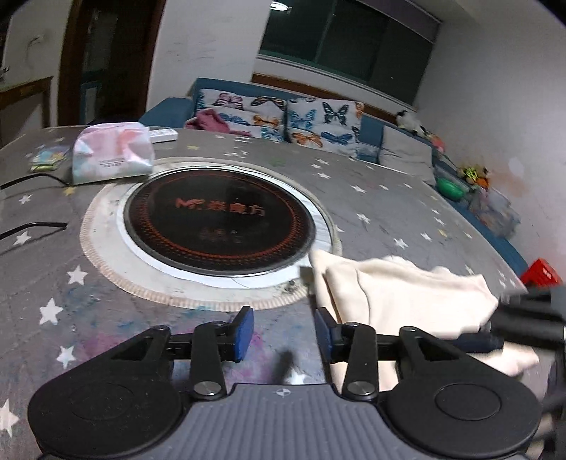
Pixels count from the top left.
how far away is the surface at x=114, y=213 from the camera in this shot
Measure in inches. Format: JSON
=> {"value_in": 9.9}
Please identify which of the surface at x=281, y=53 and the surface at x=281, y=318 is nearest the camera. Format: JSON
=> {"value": "surface at x=281, y=318"}
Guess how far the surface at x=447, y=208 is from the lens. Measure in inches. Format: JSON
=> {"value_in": 23.2}
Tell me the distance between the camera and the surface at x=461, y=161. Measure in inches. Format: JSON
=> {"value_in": 82.2}
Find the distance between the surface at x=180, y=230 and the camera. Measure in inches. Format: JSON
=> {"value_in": 10.3}
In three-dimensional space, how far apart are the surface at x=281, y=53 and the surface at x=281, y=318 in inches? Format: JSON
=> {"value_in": 109.2}
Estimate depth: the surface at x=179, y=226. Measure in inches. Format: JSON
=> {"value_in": 10.5}
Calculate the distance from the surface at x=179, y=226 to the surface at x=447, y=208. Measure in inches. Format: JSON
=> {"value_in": 24.9}
